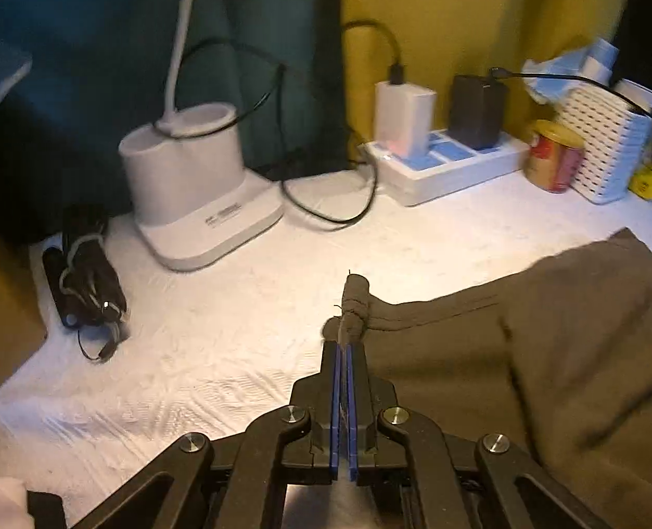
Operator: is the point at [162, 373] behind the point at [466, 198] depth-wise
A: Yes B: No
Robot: B: No
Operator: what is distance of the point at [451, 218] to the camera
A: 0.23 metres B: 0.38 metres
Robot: A: 0.23 metres
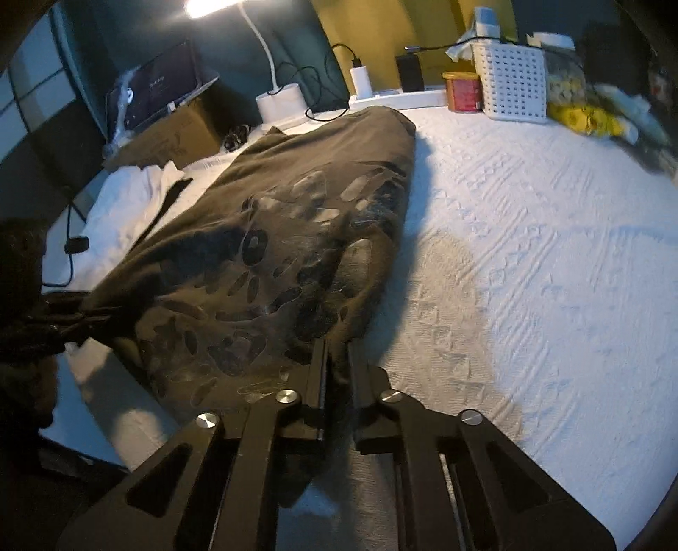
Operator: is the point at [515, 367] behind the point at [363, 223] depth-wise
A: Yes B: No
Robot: B: No
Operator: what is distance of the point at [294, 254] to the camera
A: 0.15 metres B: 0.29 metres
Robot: A: 0.15 metres
